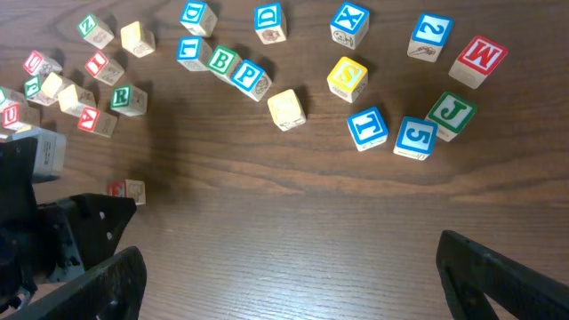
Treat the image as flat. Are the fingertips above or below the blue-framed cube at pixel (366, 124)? below
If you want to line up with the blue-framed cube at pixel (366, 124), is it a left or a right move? right
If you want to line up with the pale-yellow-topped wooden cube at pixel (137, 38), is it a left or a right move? left
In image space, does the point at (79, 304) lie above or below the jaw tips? below
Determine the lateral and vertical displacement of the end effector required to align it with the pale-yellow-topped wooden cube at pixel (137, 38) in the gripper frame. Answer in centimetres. left by 19.1 centimetres / up by 5.9 centimetres
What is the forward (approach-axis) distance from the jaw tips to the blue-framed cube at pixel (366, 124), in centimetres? 18.9 centimetres
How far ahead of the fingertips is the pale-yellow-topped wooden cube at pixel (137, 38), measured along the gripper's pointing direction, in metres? 0.332 metres
